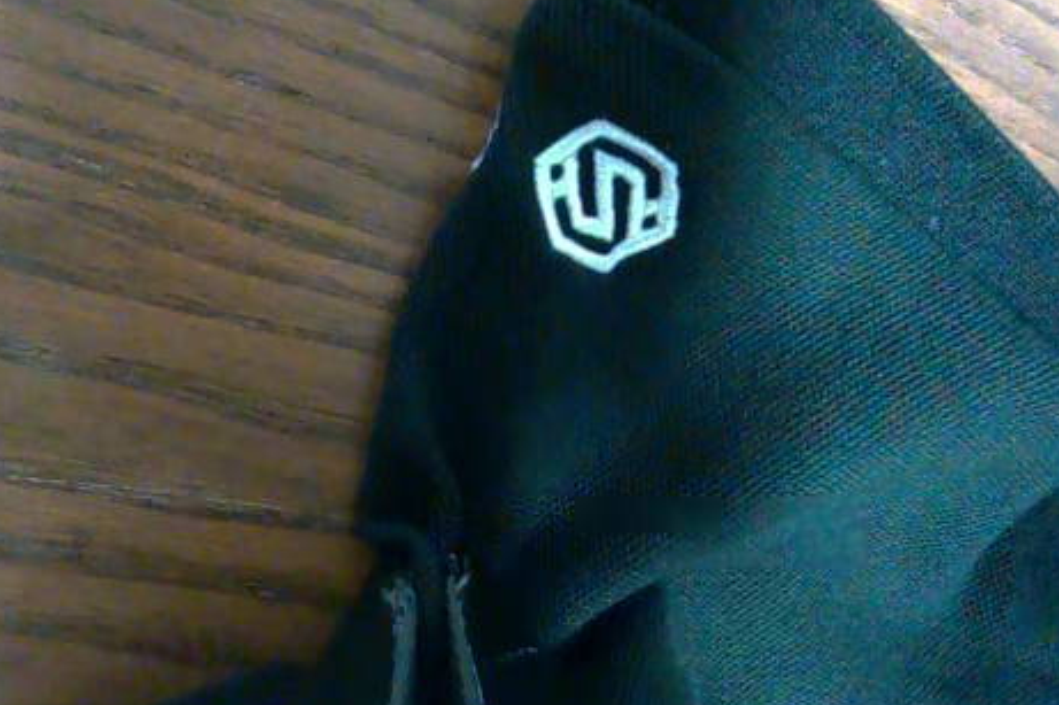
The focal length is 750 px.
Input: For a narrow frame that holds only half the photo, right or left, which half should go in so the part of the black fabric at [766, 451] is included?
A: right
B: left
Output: A: right
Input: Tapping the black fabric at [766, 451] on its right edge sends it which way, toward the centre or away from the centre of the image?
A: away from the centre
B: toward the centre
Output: B: toward the centre
